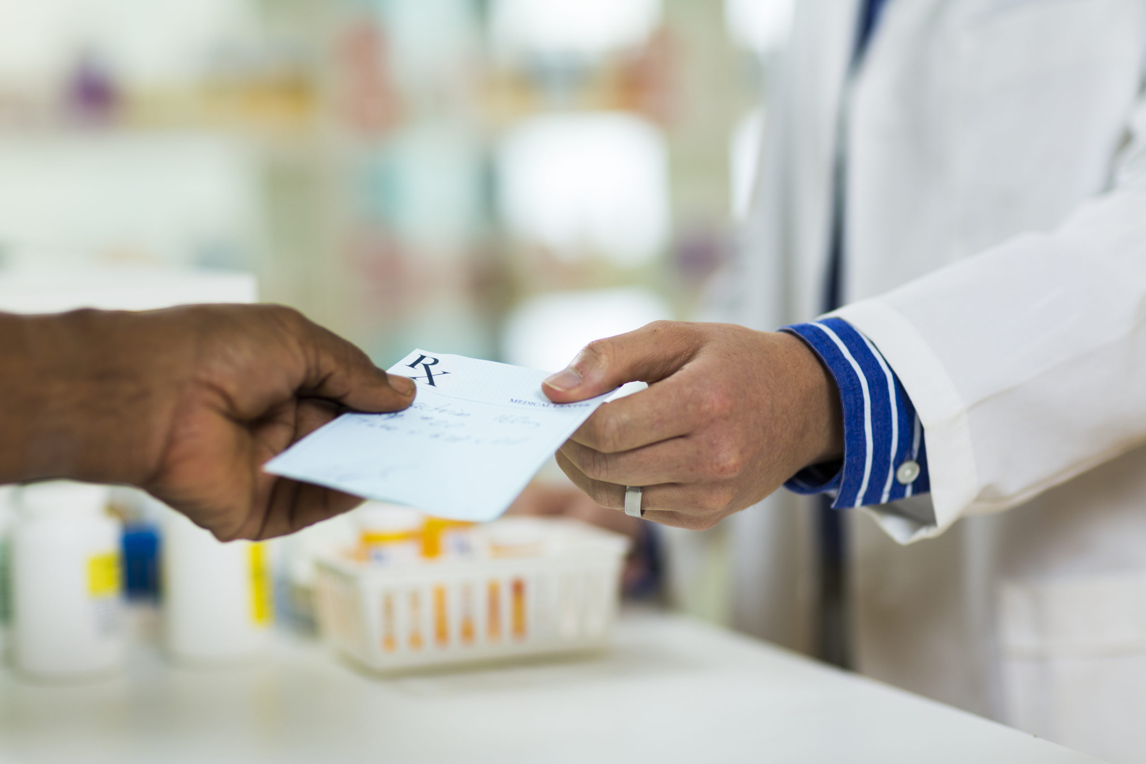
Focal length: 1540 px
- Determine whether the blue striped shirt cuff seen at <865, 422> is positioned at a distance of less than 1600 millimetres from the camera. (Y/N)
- Y
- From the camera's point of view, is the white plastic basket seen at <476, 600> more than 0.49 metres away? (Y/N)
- Y
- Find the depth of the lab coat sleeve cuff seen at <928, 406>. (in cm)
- 70.6 centimetres
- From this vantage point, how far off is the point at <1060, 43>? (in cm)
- 85.4 centimetres
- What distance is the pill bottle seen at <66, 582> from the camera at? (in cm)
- 84.2 centimetres
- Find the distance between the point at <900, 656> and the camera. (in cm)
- 91.8 centimetres
